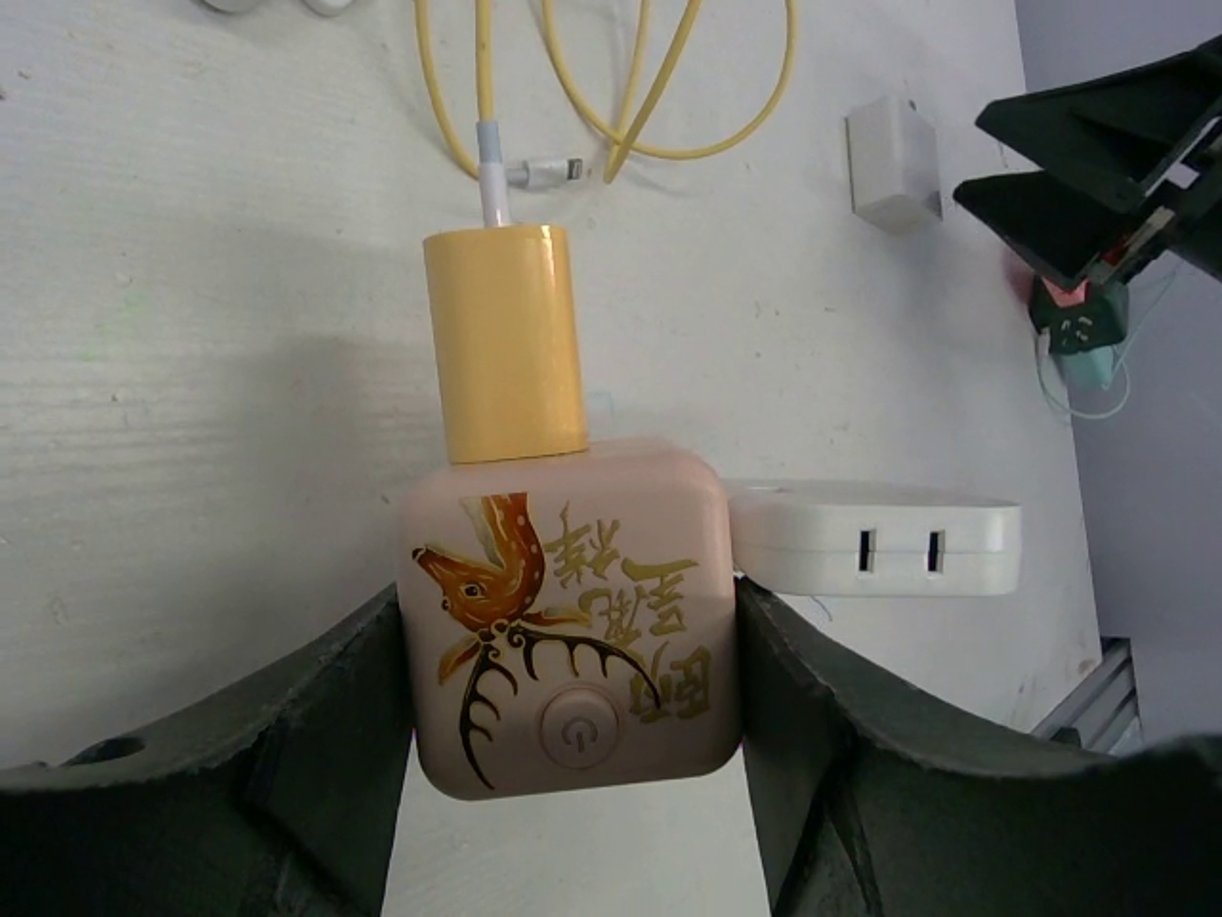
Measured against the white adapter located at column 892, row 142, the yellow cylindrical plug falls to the left in the image.
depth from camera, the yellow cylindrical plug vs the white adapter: closer
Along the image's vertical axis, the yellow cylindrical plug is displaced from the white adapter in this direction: down.
